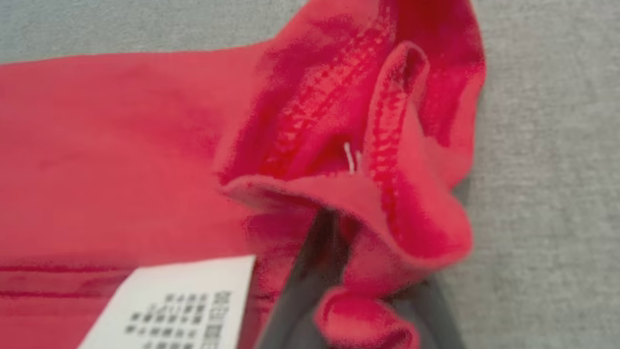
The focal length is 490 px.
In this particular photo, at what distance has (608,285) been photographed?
9.0 cm

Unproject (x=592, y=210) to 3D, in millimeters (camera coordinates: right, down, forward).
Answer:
(63, 8, 100)

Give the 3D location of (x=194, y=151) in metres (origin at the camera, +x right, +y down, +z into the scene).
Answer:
(-0.031, -0.006, 0.136)

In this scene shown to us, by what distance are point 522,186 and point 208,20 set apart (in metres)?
0.135

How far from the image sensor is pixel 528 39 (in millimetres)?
138

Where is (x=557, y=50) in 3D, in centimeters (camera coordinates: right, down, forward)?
(7.2, -3.6, 13.2)

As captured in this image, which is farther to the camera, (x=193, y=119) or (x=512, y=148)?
(x=193, y=119)

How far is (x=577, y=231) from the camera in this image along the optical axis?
0.324ft

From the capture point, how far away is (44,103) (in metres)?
0.165

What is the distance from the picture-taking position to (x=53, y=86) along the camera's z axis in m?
0.171

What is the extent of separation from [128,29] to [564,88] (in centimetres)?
16.6

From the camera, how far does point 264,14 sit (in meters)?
0.180

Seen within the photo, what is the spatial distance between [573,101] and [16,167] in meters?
0.157

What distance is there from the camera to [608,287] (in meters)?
0.090

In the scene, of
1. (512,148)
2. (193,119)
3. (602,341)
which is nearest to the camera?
(602,341)

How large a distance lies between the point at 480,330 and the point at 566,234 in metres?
0.029

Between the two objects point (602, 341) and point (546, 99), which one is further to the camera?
point (546, 99)

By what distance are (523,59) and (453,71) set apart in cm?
2.6

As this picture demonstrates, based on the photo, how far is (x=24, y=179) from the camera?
0.144m

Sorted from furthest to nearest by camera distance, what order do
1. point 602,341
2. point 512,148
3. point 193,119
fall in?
point 193,119, point 512,148, point 602,341

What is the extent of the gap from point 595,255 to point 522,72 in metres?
0.058

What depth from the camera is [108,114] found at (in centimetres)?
15.4
